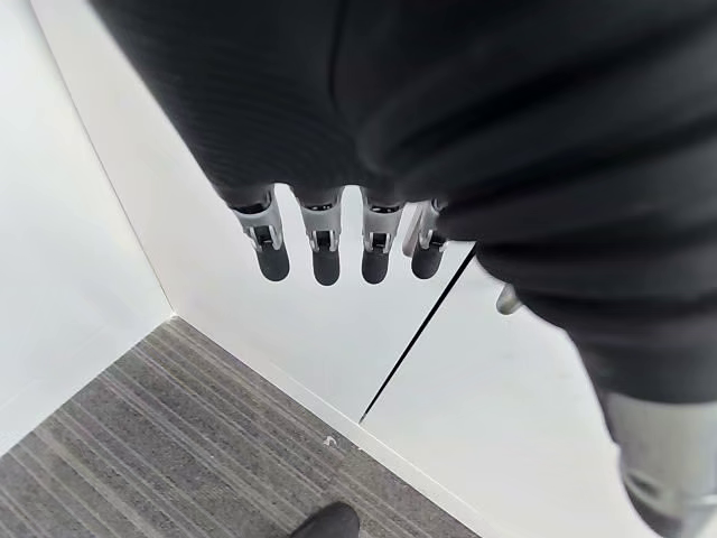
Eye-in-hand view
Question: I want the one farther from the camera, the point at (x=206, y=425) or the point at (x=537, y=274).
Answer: point at (x=206, y=425)

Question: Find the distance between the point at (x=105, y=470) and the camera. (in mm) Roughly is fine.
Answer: 503

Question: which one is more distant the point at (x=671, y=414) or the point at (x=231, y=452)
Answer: point at (x=231, y=452)

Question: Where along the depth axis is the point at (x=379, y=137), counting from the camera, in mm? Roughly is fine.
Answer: 65

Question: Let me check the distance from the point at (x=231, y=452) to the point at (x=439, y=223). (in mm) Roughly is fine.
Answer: 599

